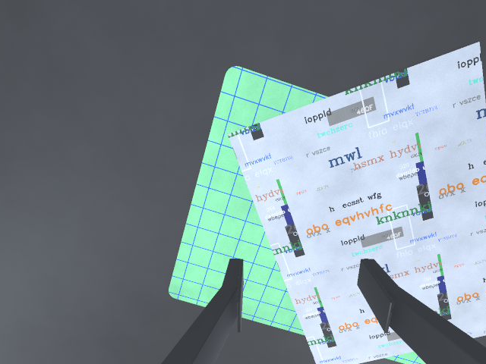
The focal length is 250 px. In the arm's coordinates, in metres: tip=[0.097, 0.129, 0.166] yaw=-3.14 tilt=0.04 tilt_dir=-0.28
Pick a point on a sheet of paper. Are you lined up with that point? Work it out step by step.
Sheet of paper: pixel (383, 203)
Spot straight below the gripper: (288, 218)
Error right in the picture ≈ 0.087 m
Error up in the picture ≈ 0.017 m
Picture right, in the arm's axes = (cos(yaw), sin(yaw)) = (cos(-3.14), sin(-3.14)) = (-1.000, -0.002)
Picture up, in the arm's axes = (-sin(yaw), cos(yaw)) = (0.002, -1.000)
Move = error right · picture right + error up · picture up = 0.087 · (-1.000, -0.002) + 0.017 · (0.002, -1.000) = (-0.087, -0.017) m
Goal = tip + move = (0.097, 0.129) + (-0.087, -0.017) = (0.010, 0.112) m
Distance to move = √((-0.087)² + (-0.017)²) = 0.089 m
Lined up (within 0.02 m)? 0.089 ≥ 0.02, so no
